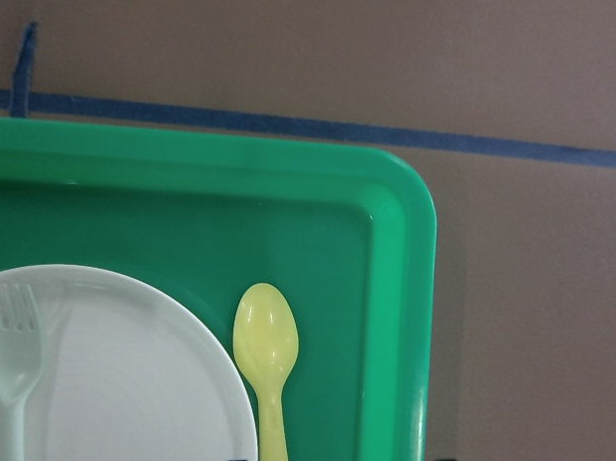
From where this photo was taken, how far away is the surface at (x=200, y=320) (centimeters)?

Looks like 23.9cm.

Estimate how far the surface at (x=199, y=260) lies from the surface at (x=154, y=189) in the physical scene. [centimeters]

Approximately 4.3cm.

What depth does the camera see the surface at (x=189, y=437) at (centimeters)?

That's 22.8cm.

Need depth of the surface at (x=83, y=275) from the camera. [centimeters]

I'd say 21.9cm.

